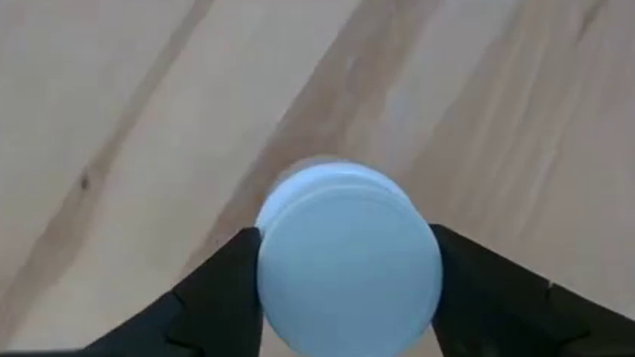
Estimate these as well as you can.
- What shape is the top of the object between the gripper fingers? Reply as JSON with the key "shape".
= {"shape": "circle"}
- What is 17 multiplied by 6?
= 102
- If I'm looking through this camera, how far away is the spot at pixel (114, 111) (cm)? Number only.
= 16.7
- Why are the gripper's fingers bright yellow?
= The gripper's fingers are black, not bright yellow.
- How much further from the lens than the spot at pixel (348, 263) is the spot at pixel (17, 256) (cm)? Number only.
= 7.6
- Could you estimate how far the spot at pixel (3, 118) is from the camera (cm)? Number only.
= 16.3
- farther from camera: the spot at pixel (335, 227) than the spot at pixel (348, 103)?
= No.
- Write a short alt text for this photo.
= Gripper around a pale object above wood
